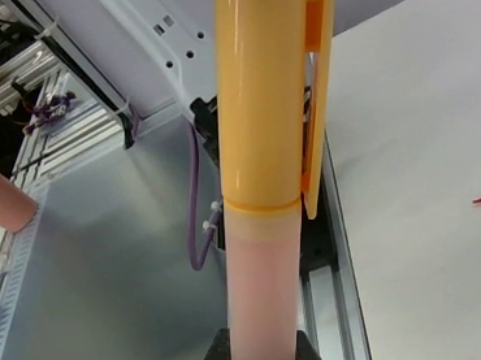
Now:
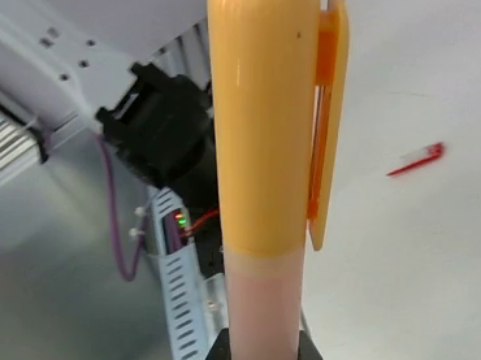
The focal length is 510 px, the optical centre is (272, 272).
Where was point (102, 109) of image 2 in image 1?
[197, 100]
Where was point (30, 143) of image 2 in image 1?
[118, 128]
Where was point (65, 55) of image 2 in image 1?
[175, 43]
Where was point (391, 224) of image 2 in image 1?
[471, 252]
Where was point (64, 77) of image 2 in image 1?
[170, 64]
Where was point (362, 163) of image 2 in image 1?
[447, 186]
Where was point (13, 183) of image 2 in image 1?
[96, 164]
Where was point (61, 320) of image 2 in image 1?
[123, 300]
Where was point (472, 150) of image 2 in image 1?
out of view
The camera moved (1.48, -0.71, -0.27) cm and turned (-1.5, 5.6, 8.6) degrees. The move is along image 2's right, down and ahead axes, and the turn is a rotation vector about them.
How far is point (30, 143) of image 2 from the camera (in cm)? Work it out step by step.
Match in image 1: (118, 128)
Lens distortion: small
With the camera's turn undone = (118, 128) rotated by (1.5, -5.6, -8.6) degrees = (38, 137)
Disparity in x = 38 - 30 = 8 px, too small to triangulate
Estimated depth ~ 77.7 cm
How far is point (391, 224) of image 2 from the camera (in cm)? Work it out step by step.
Match in image 1: (471, 252)
Lens distortion: small
With the camera's turn undone = (471, 252) rotated by (1.5, -5.6, -8.6) degrees = (410, 214)
Disparity in x = 410 - 391 = 19 px
Pixels from centre = 410 - 272 = 138 px
Depth = (focal length * move right - pixels from centre * move ahead) / disparity = (510 * 1.48 - 138 * (-0.27)) / 19 = (754.8 - (-37.26)) / 19 = 792.06 / 19 = 41.7 cm
